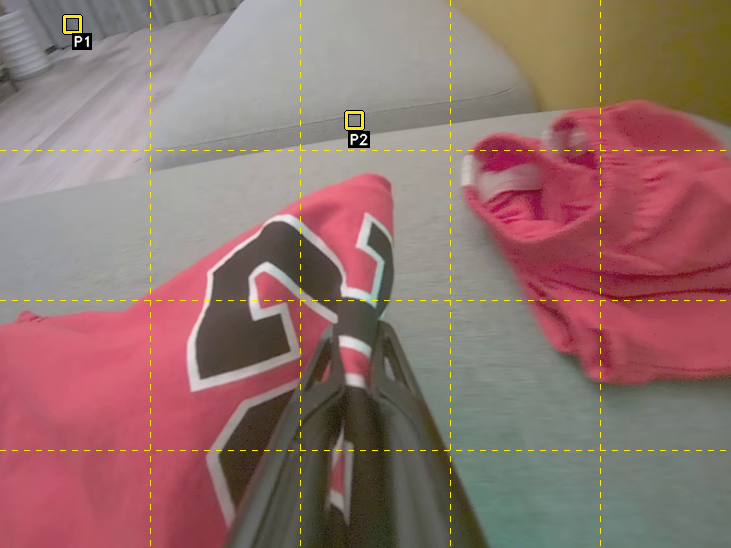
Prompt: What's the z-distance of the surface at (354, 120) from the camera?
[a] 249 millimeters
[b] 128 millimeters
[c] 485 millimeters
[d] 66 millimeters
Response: [c] 485 millimeters

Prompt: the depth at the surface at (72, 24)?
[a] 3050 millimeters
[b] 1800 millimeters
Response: [a] 3050 millimeters

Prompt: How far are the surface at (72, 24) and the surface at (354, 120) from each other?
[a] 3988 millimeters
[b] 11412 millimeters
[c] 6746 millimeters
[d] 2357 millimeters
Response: [a] 3988 millimeters

